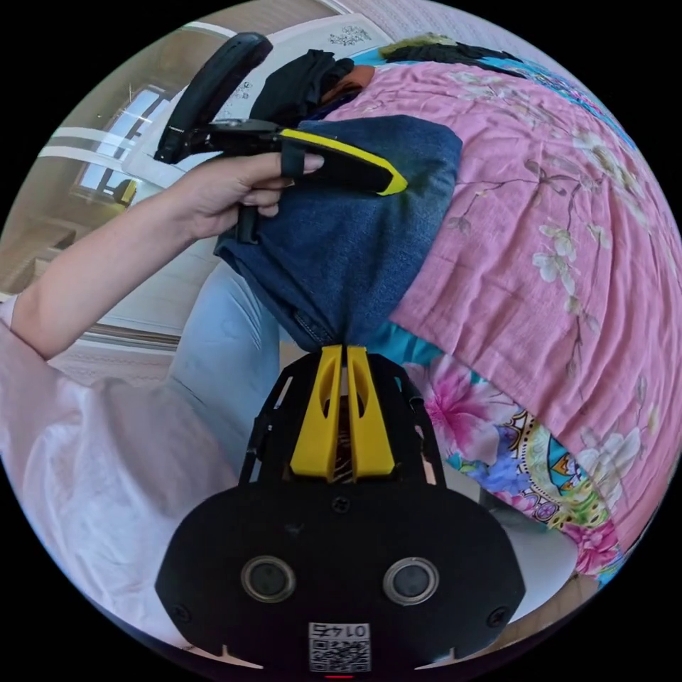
Compute the depth of the spot at column 489, row 202 in camera coordinates.
=> 13.9 cm
The spot at column 428, row 322 further away than the spot at column 244, row 396?
=> no
Now find how far the spot at column 490, row 345 is from the spot at column 225, row 408.
=> 34.0 cm
which of the spot at column 501, row 439 and the spot at column 225, row 408 does the camera see from farther away
=> the spot at column 225, row 408
